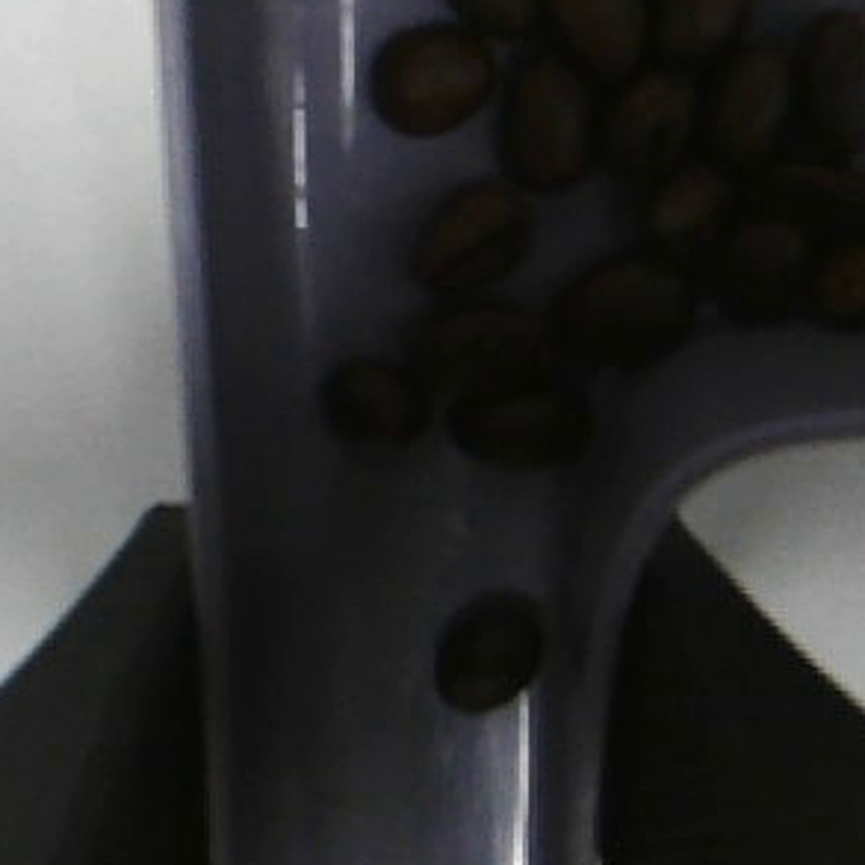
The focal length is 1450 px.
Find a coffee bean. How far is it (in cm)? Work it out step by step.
Location: (432, 75)
Endpoints: (373, 79), (494, 79)
Apparent span = 494 − 373 = 121 px
Physical span ≈ 1.0 cm
Depth = focal length × physical span / apparent span = 1450 × 1.0 / 121 = 12.0 cm
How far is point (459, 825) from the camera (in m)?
0.144
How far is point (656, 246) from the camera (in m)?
0.129
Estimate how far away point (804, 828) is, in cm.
7.4
